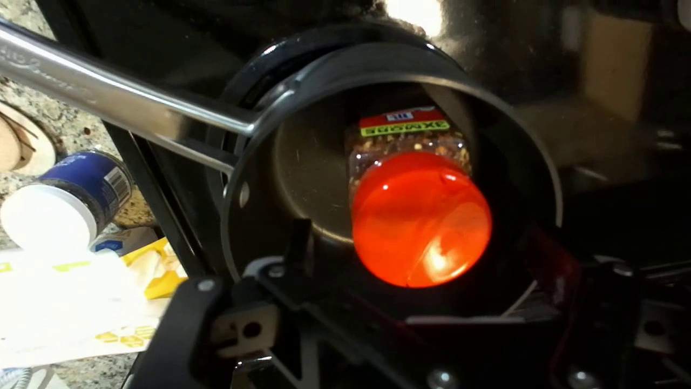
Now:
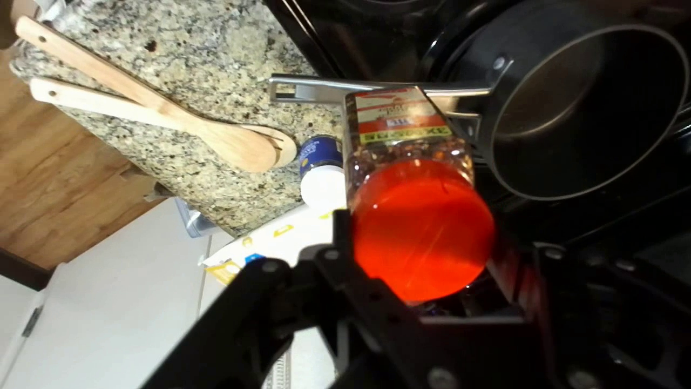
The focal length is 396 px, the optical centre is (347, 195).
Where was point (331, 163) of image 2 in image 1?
[67, 188]
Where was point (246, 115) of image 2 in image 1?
out of view
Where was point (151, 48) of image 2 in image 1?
out of view
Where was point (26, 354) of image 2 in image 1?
out of view
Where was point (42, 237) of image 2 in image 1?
out of view
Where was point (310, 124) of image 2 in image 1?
[86, 130]
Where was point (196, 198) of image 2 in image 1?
out of view
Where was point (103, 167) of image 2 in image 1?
out of view
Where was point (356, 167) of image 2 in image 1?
moved
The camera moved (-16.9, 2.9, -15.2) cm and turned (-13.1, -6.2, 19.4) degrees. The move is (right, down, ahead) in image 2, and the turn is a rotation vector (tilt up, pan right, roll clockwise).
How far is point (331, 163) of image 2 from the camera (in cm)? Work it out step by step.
Match in image 1: (67, 188)
Lens distortion: small
Without the rotation = (67, 188) rotated by (13.1, 6.2, -19.4) degrees = (123, 183)
Parallax in x = 123 − 331 = -208 px
Pixels from centre = 123 − 347 = -224 px
Depth = (focal length × move right − pixels from centre × move ahead) ÷ parallax = (396 × (-16.9) − (-224) × (-15.2)) ÷ (-208) = (-6692.4 − 3404.8) ÷ (-208) = -10097.2 ÷ (-208) = 48.5 cm
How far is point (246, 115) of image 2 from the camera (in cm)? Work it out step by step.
Match in image 1: out of view, so can't triangulate
Depth by eye ≈ 50.1 cm
